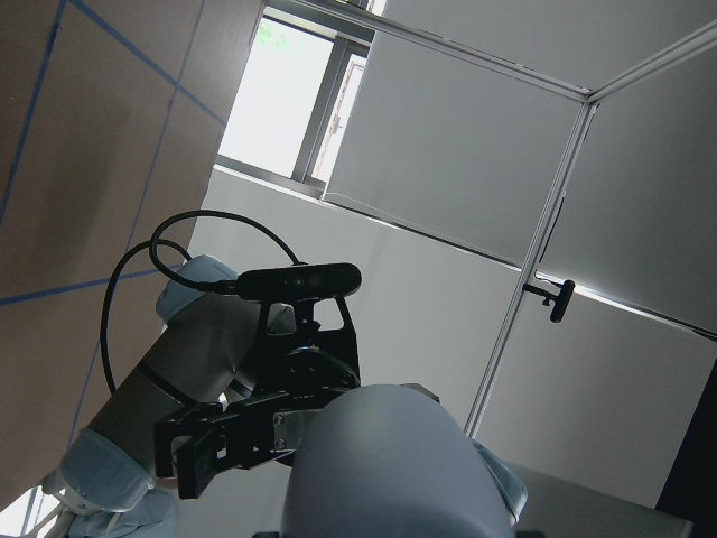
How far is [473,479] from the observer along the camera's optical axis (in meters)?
0.147

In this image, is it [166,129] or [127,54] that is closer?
[127,54]

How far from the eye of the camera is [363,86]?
8.602 feet

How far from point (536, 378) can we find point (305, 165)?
5.380ft

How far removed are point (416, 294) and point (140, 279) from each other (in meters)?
1.610

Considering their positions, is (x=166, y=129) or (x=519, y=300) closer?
(x=166, y=129)

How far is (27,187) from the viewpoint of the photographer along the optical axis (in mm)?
667

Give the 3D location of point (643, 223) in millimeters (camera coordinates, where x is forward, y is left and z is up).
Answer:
(2676, -1468, 245)

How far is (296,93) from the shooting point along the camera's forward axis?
110.05 inches

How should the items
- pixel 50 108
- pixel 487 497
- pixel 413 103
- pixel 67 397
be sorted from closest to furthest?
pixel 487 497, pixel 50 108, pixel 67 397, pixel 413 103

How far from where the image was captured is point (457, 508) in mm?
130

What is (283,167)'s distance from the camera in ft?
9.264

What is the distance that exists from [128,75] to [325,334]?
0.647 metres

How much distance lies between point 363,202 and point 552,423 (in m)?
1.491

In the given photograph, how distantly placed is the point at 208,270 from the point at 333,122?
2.461 metres

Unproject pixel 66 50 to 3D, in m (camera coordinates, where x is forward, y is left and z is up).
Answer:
(0.650, 0.366, 0.276)

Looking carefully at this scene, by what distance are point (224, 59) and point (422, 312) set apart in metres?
1.647

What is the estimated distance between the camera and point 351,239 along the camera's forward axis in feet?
8.380

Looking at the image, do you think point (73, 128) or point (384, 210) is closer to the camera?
point (73, 128)

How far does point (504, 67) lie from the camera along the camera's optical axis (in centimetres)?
140.1

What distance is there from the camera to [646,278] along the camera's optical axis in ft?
8.844

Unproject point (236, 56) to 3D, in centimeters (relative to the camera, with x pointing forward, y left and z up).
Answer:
(130.0, 30.4, 53.7)

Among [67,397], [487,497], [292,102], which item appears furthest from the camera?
[292,102]
